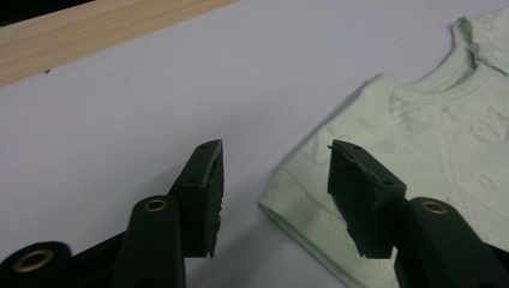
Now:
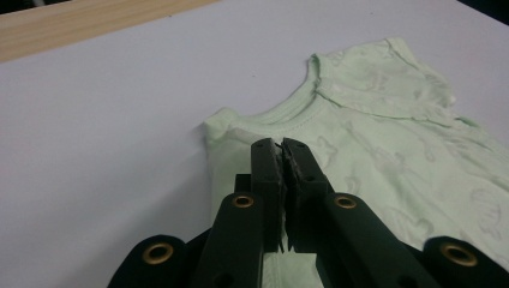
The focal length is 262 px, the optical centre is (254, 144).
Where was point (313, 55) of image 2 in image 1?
[461, 19]
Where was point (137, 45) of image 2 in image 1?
[271, 10]
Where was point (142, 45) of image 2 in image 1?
[276, 10]
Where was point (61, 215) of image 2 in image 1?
[247, 172]
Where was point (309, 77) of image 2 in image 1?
[457, 43]
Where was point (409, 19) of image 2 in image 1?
out of view
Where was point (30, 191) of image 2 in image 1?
hidden
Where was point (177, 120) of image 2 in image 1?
[330, 86]
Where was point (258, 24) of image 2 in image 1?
out of view
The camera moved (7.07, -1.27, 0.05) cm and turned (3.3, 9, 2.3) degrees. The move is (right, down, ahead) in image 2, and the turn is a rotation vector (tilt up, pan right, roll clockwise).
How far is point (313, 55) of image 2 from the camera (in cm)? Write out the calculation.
In image 1: (461, 19)
Lens distortion: small
Corrected for the turn = (461, 19) rotated by (-3.3, -9, -2.3) degrees = (393, 42)
Shift in x = 393 − 313 = 80 px
Pixels from centre = 393 − 254 = 139 px
Depth = (focal length × move right − pixels from centre × move ahead) / shift = (262 × 7.07 − 139 × 0.05) / 80 = (1852.34 − 6.95) / 80 = 1845.39 / 80 = 23.1 cm
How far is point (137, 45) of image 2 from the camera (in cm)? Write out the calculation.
In image 1: (271, 10)
Lens distortion: small
Corrected for the turn = (271, 10) rotated by (-3.3, -9, -2.3) degrees = (225, 28)
Shift in x = 225 − 137 = 88 px
Pixels from centre = 225 − 254 = -29 px
Depth = (focal length × move right − pixels from centre × move ahead) / shift = (262 × 7.07 − (-29) × 0.05) / 88 = (1852.34 − (-1.45)) / 88 = 1853.79 / 88 = 21.1 cm
